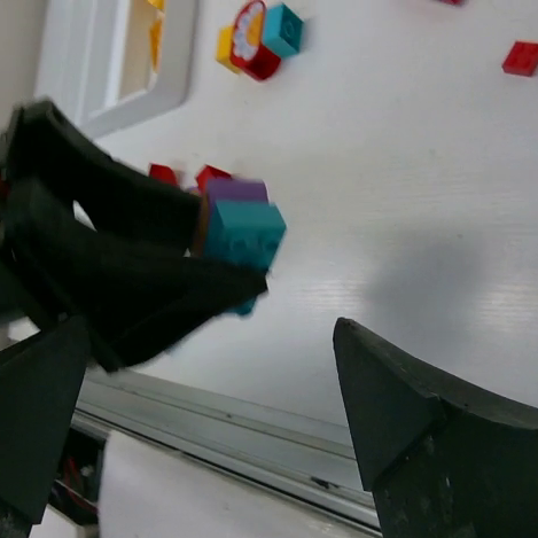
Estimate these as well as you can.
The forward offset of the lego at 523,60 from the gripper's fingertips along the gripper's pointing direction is 188 millimeters.
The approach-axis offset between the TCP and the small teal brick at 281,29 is 322 millimeters.
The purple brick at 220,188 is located 94 millimeters from the end effector's fingertips.
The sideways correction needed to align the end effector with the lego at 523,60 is 182 millimeters to the right.
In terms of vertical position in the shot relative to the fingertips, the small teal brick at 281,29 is further up.
